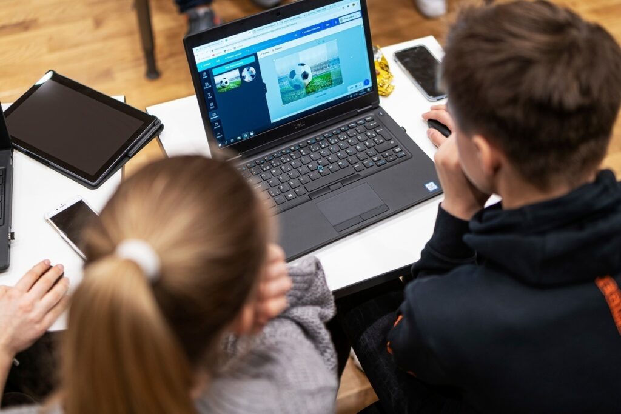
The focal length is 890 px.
Q1. Find the distance between the keyboard key at column 330, row 179 and the camera. [cm]
A1. 160 cm

Q2. How much distance separates the camera from the laptop keyboard at column 322, row 163? [cm]
A2. 162 cm

Q3. How far into the scene is the point at column 520, row 155, counting from the camera? [cm]
A3. 126 cm

Q4. How far is the white smartphone at column 72, row 222 away from the keyboard key at column 330, row 179? [cm]
A4. 46 cm

